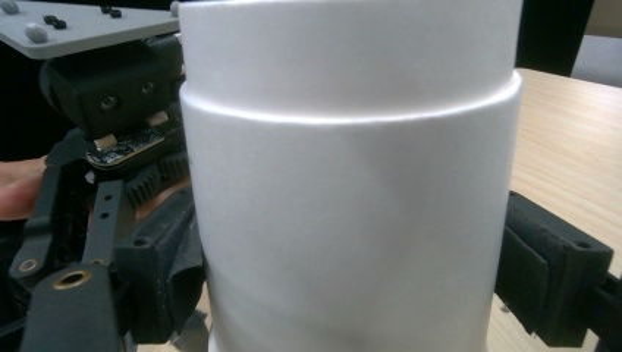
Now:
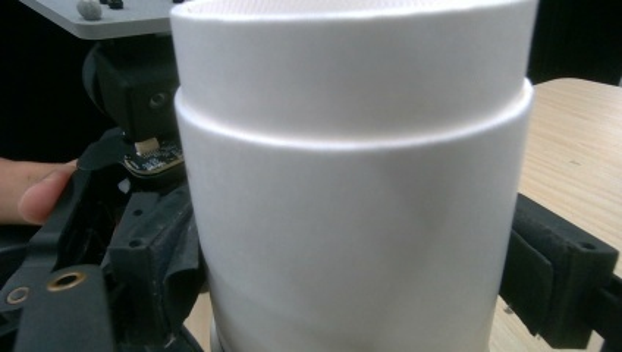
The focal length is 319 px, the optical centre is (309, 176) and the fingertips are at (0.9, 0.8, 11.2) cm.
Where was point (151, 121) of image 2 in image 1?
[104, 120]
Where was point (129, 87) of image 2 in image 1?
[81, 94]
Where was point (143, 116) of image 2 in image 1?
[96, 117]
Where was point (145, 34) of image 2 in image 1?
[90, 49]
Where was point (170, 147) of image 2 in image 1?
[127, 141]
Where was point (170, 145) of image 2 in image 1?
[127, 140]
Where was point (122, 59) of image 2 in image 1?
[71, 71]
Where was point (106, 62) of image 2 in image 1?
[58, 74]
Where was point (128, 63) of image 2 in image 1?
[77, 74]
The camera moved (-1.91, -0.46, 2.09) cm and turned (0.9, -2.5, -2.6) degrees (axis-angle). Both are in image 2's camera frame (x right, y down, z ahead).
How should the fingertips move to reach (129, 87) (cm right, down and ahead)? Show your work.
In image 1: (81, 94)
Lens distortion: small, but the point shifts too little to triangulate reliably
Depth: about 11.6 cm
Right of the camera = (x - centre x) * depth / focal length = (129 - 309) * 11.6 / 319 = -6.5 cm
Down from the camera = (y - centre y) * depth / focal length = (87 - 176) * 11.6 / 319 = -3.2 cm
From the fingertips = (right, down, depth) - fingertips = (-6.5, -3.2, 11.6) - (0.9, 0.8, 11.2) = (-7.4, -4.0, 0.4) cm
Would the fingertips close on that exact spot? no
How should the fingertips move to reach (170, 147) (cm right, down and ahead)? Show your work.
In image 1: (127, 141)
Lens distortion: small, but the point shifts too little to triangulate reliably
Depth: about 14.2 cm
Right of the camera = (x - centre x) * depth / focal length = (170 - 309) * 14.2 / 319 = -6.2 cm
Down from the camera = (y - centre y) * depth / focal length = (147 - 176) * 14.2 / 319 = -1.3 cm
From the fingertips = (right, down, depth) - fingertips = (-6.2, -1.3, 14.2) - (0.9, 0.8, 11.2) = (-7.1, -2.1, 3.0) cm
Would the fingertips close on that exact spot? no
